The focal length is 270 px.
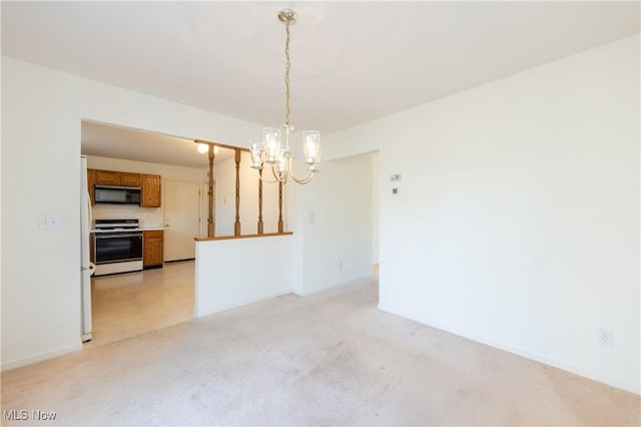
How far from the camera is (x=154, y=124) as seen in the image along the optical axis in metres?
2.87

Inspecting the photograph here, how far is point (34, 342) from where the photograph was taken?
224 centimetres

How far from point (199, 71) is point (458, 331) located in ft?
11.7

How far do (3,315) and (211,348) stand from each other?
1.61 metres

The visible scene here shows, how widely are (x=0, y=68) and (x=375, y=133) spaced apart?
3.56 metres

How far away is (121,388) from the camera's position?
1.90 metres

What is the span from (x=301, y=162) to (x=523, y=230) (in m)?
2.94

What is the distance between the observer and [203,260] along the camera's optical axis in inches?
128

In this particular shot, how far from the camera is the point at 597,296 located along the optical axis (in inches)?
80.2

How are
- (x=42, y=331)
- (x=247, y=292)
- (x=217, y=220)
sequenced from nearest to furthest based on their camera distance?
(x=42, y=331), (x=247, y=292), (x=217, y=220)

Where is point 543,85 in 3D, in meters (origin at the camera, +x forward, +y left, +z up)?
(2.25, -1.88, 1.08)

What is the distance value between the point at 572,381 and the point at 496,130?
6.99 feet

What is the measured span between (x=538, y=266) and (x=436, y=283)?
0.95 meters

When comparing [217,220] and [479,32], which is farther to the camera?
[217,220]

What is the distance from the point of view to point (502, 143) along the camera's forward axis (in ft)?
8.18

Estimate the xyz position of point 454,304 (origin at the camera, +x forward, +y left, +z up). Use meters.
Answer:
(2.83, -1.42, -0.96)

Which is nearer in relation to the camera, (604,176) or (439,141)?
(604,176)

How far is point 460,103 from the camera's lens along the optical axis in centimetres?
275

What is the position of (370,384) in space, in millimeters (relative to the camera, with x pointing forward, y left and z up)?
(1974, -368, -1266)

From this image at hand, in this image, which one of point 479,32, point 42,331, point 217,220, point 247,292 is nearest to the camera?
point 479,32

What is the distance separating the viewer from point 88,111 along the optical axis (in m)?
2.49

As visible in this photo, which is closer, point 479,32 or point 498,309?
point 479,32

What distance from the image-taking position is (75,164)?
8.00ft
